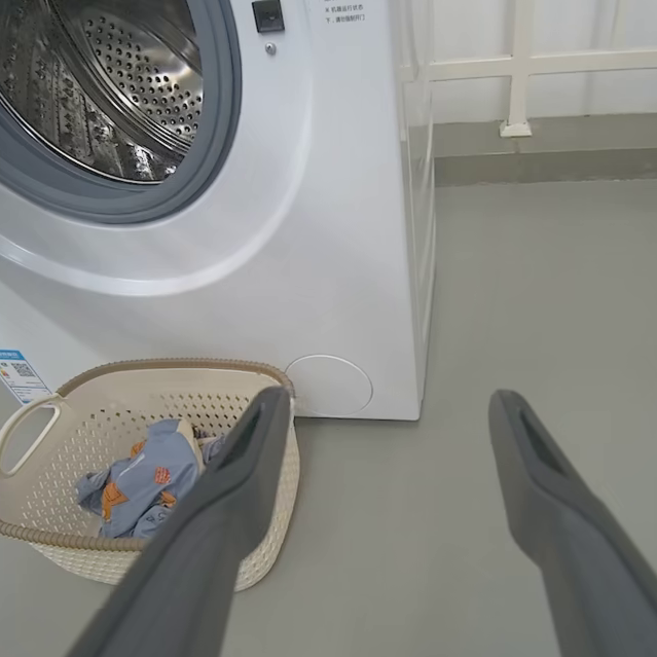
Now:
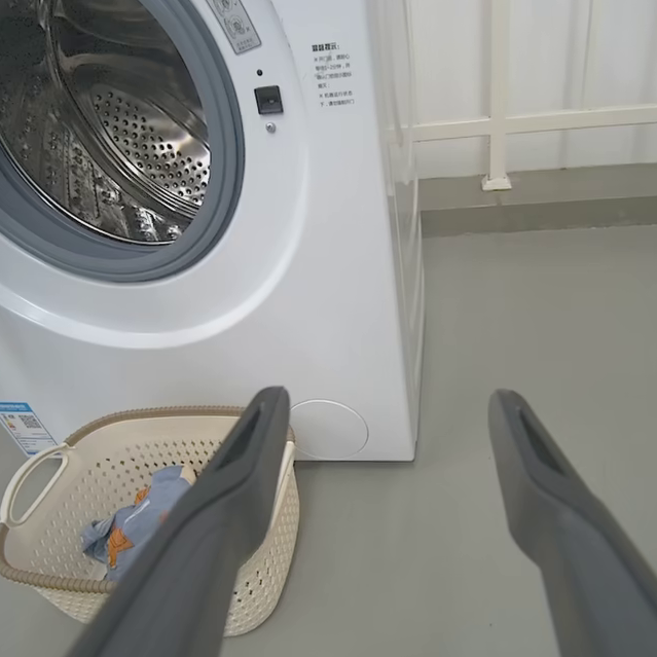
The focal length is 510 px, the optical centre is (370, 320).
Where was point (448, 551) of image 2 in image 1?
[453, 512]
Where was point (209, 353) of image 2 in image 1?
[205, 302]
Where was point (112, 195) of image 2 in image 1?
[106, 132]
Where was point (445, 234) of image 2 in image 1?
[459, 184]
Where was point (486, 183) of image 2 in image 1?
[505, 129]
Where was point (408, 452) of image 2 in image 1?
[413, 412]
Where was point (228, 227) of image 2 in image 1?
[224, 164]
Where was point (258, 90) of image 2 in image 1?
[257, 4]
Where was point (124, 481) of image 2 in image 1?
[120, 433]
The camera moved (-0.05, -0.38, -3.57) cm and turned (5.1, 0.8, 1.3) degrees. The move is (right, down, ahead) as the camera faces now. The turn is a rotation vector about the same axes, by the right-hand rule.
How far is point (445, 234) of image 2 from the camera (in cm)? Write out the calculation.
Same point in image 1: (459, 184)
Lens distortion: small
Corrected for the turn = (459, 184) rotated by (-5.1, -0.8, -1.3) degrees = (447, 230)
Disparity in y = 230 - 234 = -4 px, too small to triangulate
Depth by eye ~ 119.3 cm
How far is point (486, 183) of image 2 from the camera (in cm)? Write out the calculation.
Same point in image 1: (505, 129)
Lens distortion: small
Corrected for the turn = (505, 129) rotated by (-5.1, -0.8, -1.3) degrees = (490, 177)
Disparity in y = 177 - 183 = -6 px, too small to triangulate
Depth by eye ~ 117.4 cm
